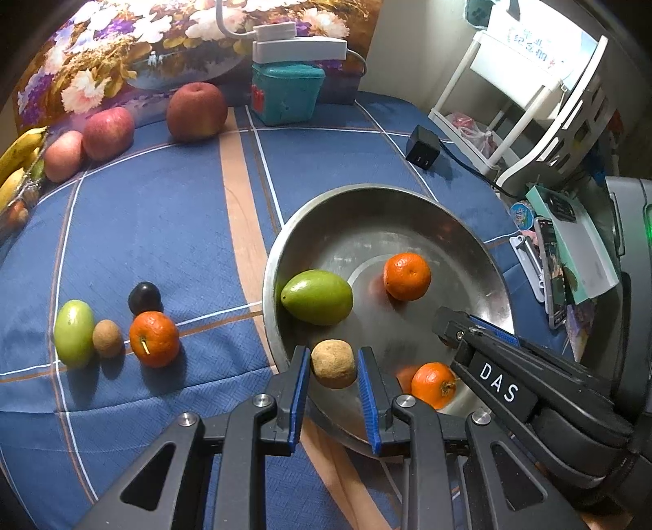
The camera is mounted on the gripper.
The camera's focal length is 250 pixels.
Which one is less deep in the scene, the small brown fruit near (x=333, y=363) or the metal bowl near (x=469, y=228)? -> Closer: the small brown fruit
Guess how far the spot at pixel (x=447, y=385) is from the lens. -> I'd estimate 15.5 cm.
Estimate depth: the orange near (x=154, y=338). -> That's 12.2 cm.
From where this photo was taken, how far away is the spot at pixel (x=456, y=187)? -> That's 31.9 cm.
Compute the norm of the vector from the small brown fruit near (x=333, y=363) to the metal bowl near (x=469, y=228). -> Approximately 21.0 cm.
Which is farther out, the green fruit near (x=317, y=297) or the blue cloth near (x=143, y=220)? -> Farther: the blue cloth
